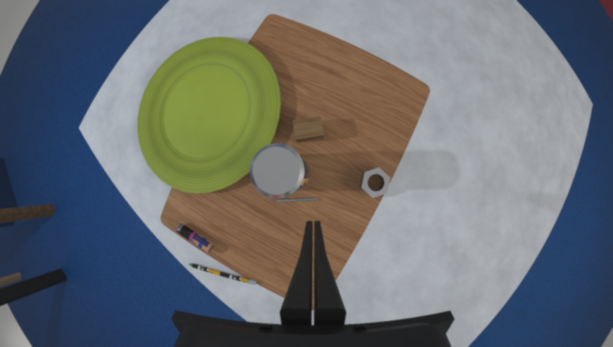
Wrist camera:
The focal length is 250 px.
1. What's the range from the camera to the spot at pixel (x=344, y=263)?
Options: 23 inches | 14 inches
14 inches
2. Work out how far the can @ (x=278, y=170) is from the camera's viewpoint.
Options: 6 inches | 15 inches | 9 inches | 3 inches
9 inches
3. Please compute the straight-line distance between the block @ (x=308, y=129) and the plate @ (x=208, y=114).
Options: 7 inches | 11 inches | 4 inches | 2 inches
7 inches
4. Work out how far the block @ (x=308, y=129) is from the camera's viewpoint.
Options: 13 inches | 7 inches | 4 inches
13 inches
